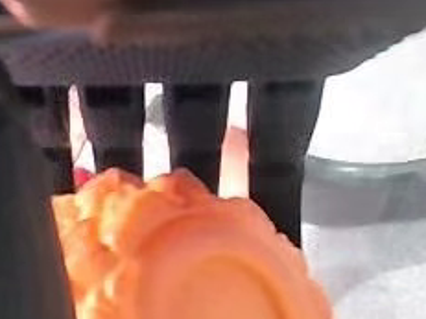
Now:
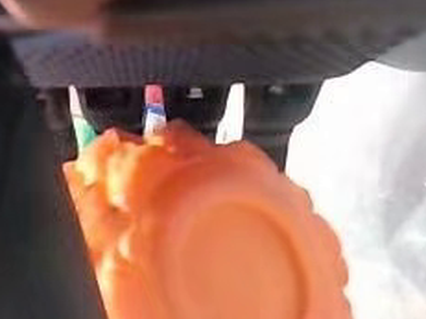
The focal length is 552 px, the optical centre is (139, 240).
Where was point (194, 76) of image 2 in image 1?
on the gripper
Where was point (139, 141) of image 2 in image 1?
moved
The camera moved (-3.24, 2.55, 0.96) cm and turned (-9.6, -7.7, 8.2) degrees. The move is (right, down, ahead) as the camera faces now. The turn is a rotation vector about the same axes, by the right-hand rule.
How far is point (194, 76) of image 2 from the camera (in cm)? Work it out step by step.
Same point in image 1: it moves with the camera, so can't triangulate
Estimated depth ~ 7.9 cm
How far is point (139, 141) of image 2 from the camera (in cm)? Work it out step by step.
Same point in image 1: it moved, so can't triangulate
Estimated depth ~ 12.9 cm
